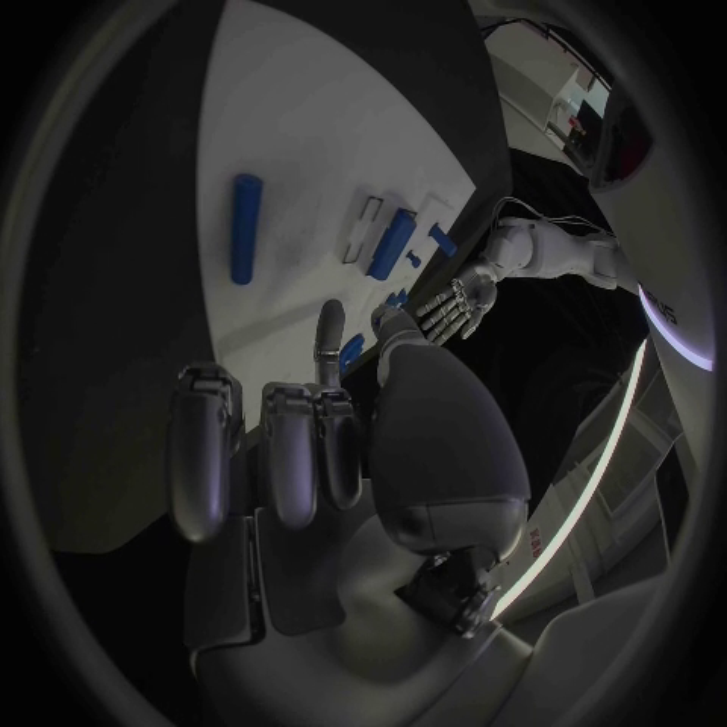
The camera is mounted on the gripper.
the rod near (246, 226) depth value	3.2 inches
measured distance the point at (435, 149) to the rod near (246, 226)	7.0 inches
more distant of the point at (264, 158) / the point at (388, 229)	The point at (388, 229)
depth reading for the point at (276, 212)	4.0 inches
